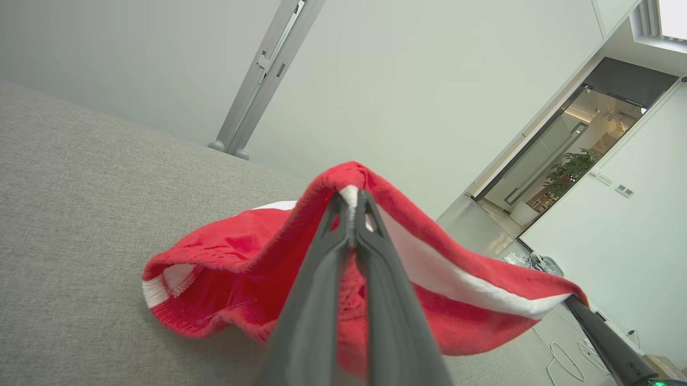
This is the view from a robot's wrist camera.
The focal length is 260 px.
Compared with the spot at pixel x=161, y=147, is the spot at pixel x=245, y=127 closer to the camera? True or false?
false

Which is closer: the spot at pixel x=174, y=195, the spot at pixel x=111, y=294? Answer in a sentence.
Of the spot at pixel x=174, y=195 and the spot at pixel x=111, y=294, the camera is closer to the spot at pixel x=111, y=294.

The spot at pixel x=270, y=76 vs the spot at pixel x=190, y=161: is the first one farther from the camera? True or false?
true

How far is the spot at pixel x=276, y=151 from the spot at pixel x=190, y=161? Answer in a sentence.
Going straight from the spot at pixel x=276, y=151 to the spot at pixel x=190, y=161 covers 17.0 in.

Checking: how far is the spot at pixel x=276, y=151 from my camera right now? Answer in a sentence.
The depth at the spot at pixel x=276, y=151 is 30.6 in.

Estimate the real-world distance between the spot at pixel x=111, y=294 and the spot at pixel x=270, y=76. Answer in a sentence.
The real-world distance between the spot at pixel x=111, y=294 and the spot at pixel x=270, y=76 is approximately 23.1 in.

